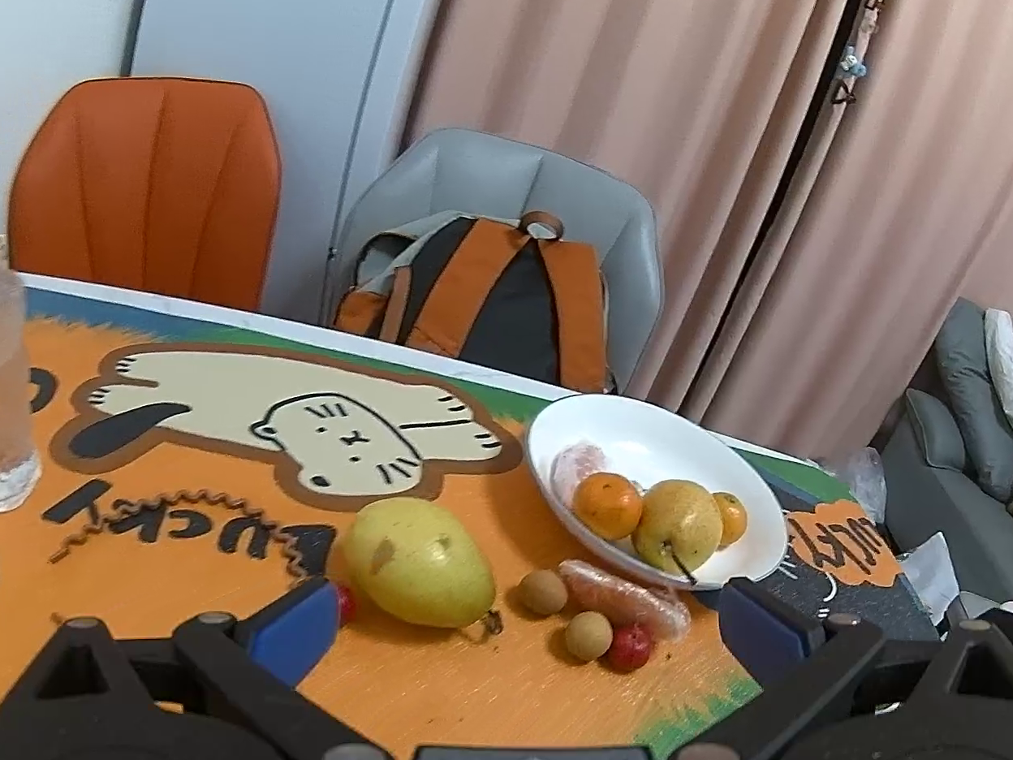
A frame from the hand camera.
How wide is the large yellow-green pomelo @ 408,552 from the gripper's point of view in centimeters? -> Around 7.8 centimeters
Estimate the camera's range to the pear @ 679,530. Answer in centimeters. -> Around 34.1 centimeters
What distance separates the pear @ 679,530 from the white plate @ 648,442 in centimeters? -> Around 15.7 centimeters
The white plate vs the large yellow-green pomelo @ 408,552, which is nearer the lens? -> The large yellow-green pomelo
